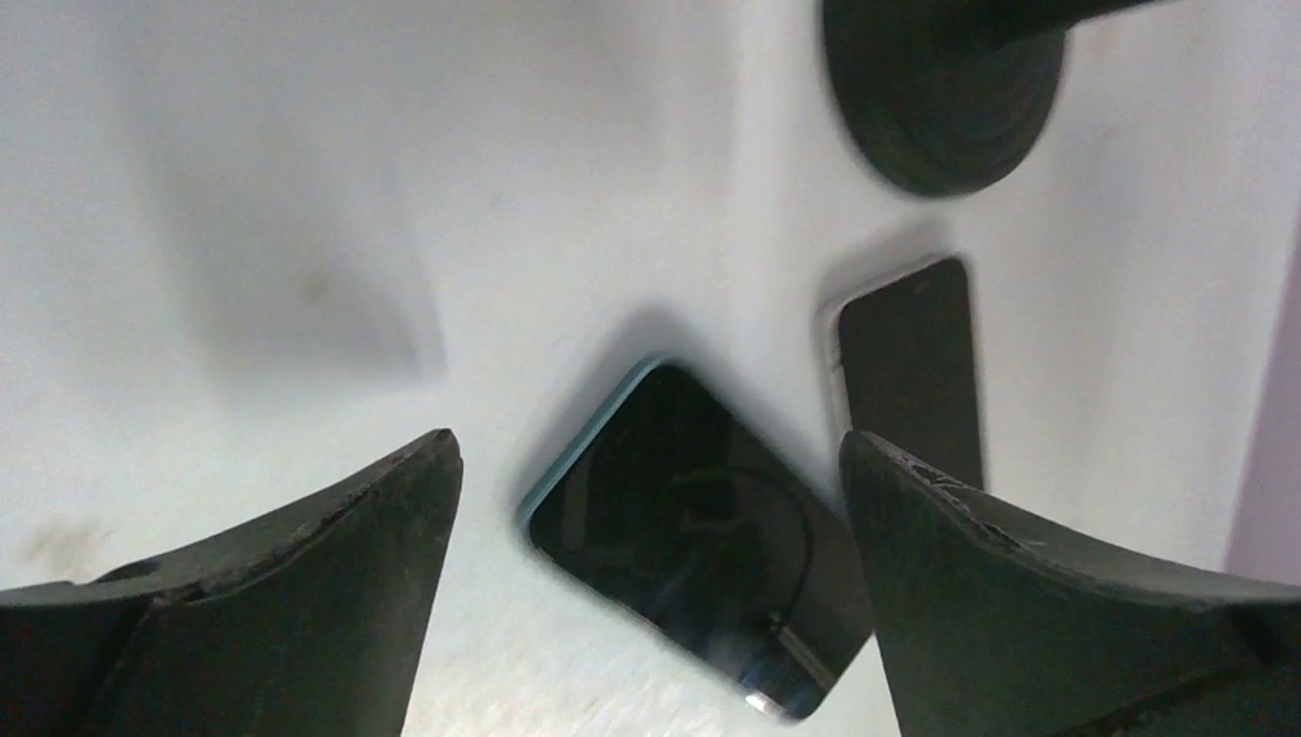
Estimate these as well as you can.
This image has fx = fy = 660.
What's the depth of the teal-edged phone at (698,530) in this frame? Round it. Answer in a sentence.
The camera is separated from the teal-edged phone at (698,530) by 8 inches.
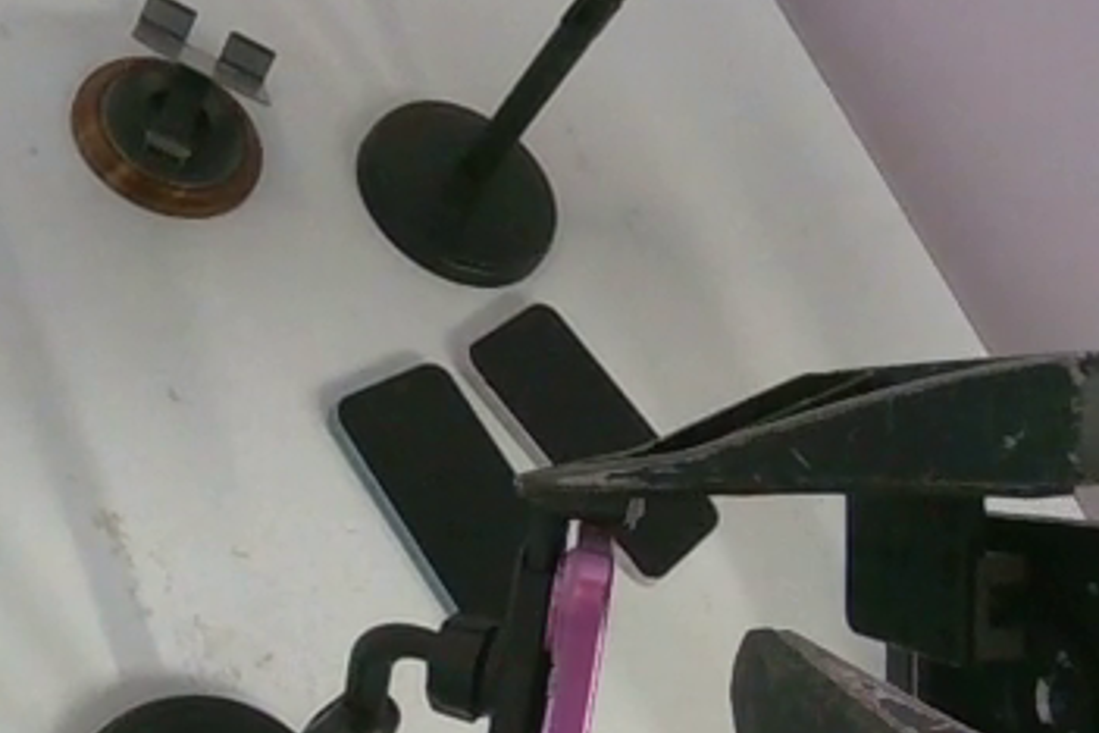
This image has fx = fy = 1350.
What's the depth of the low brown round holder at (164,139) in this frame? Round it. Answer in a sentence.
The camera is separated from the low brown round holder at (164,139) by 25 inches.
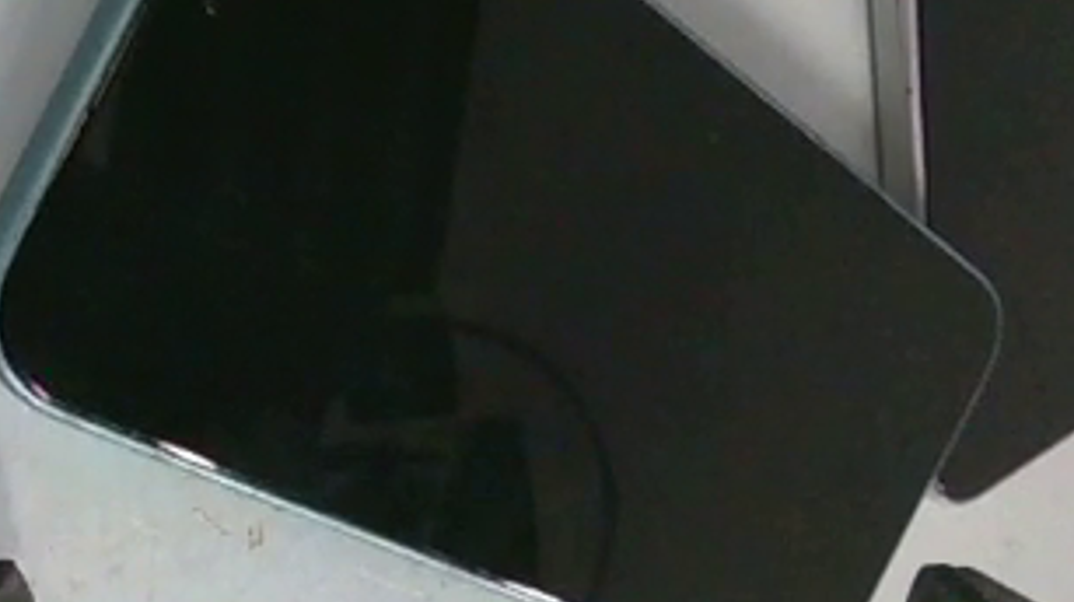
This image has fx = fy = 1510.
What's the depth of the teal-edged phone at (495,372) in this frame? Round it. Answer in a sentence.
The camera is separated from the teal-edged phone at (495,372) by 7 inches.
